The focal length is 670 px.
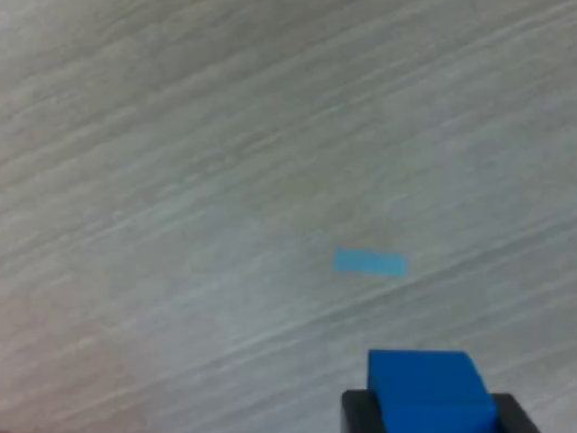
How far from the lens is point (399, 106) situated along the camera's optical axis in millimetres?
195

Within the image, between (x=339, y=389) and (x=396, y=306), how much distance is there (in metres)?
0.036

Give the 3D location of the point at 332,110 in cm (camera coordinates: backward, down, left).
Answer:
(-19.4, -3.1, -1.3)

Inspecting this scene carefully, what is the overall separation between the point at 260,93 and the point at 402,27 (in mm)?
44

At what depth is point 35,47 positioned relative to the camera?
185 millimetres

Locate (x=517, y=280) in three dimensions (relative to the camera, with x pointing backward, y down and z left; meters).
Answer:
(-0.217, 0.020, -0.073)

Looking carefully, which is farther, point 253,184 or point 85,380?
point 85,380

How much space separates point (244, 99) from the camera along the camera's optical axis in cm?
19.2

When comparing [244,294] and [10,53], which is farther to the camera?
[244,294]

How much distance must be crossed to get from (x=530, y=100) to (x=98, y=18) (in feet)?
0.408

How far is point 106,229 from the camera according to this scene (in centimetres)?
20.5

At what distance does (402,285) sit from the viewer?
0.216 m

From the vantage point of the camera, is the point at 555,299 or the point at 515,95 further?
the point at 555,299

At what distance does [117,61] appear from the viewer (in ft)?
0.613

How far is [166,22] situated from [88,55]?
0.93 inches

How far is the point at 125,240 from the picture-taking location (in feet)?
0.677

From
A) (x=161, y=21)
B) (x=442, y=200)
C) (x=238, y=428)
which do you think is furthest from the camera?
(x=238, y=428)

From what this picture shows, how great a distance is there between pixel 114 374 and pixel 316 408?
0.225 feet

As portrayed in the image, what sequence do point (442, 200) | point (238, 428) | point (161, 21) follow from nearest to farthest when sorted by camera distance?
point (161, 21) < point (442, 200) < point (238, 428)

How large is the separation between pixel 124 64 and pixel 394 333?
0.120 m

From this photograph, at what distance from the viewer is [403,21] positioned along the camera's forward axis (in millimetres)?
186

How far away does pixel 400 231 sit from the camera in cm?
20.9

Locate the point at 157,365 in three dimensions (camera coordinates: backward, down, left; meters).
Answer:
(-0.223, 0.049, 0.043)
